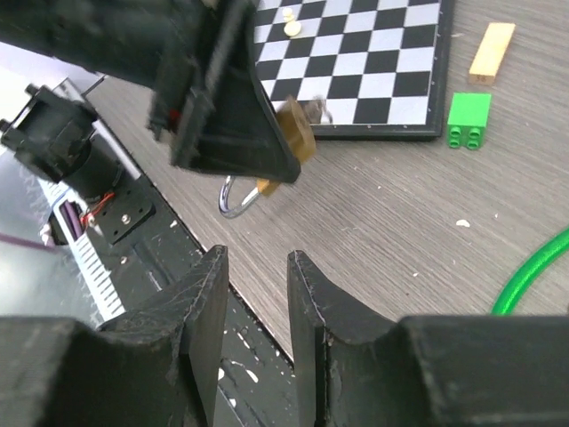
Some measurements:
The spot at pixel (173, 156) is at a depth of 0.214 m.
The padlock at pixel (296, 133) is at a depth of 0.260 m.
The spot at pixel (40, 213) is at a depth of 0.519 m.
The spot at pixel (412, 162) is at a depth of 0.387 m.
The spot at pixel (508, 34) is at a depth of 0.408 m.
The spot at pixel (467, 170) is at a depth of 0.365 m.
